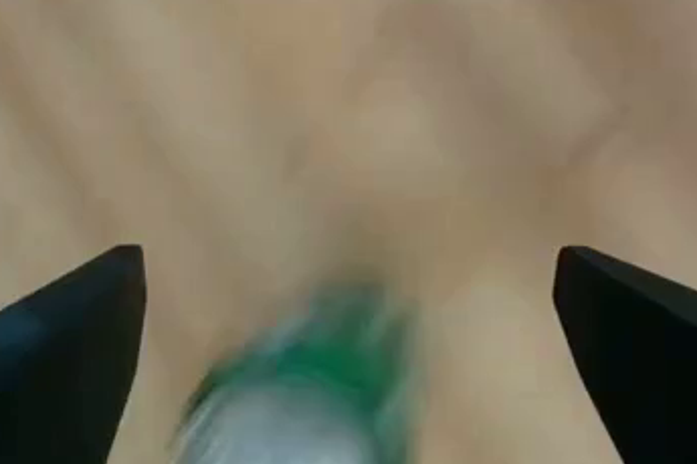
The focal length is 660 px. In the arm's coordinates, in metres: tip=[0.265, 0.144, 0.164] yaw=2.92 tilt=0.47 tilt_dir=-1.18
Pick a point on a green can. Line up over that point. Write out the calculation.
Green can: at (293, 452)
Going straight down, the gripper lands at: (449, 223)
Gap right in the image ≈ -0.029 m
Gap up in the image ≈ -0.052 m
Image right, in the arm's axes = (cos(yaw), sin(yaw)) = (cos(2.92), sin(2.92)) = (-0.976, 0.220)
Image up, in the arm's axes = (-sin(yaw), cos(yaw)) = (-0.220, -0.976)
Move = gap right · image right + gap up · image up = -0.029 · (-0.976, 0.220) + (-0.052) · (-0.220, -0.976) = (0.040, 0.044) m
New position = tip + move = (0.265, 0.144) + (0.040, 0.044) = (0.305, 0.188) m
Distance to move = √(0.040² + 0.044²) = 0.059 m
Lined up to begin with (within 0.02 m)? 0.059 ≥ 0.02, so no
